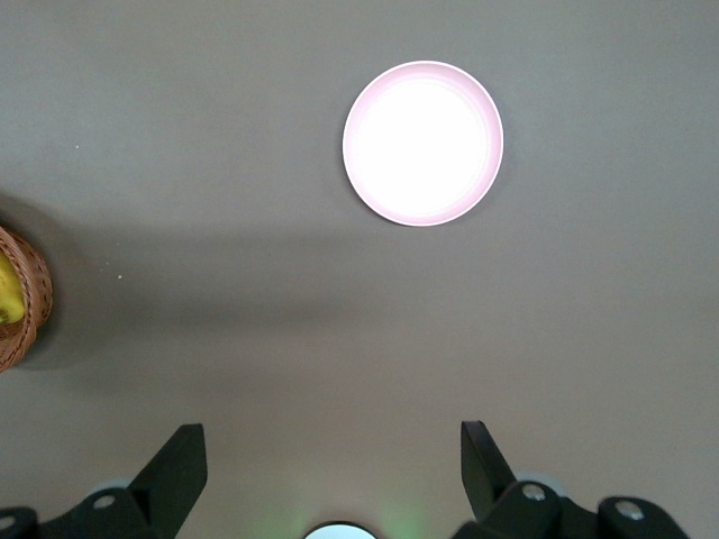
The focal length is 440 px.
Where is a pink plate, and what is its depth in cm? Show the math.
Location: (422, 140)
Endpoints: (422, 61), (422, 225)
Apparent span = 225 - 61 = 164 px
Physical span: about 19.8 cm
Distance from the camera = focal length * physical span / apparent span = 440 * 19.8 / 164 = 53.1 cm
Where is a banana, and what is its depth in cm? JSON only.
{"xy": [11, 289], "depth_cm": 54.4}
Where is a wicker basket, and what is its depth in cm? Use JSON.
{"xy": [18, 336], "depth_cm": 60.3}
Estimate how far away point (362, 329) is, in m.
0.612
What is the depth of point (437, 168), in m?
0.554
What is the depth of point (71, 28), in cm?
53.6
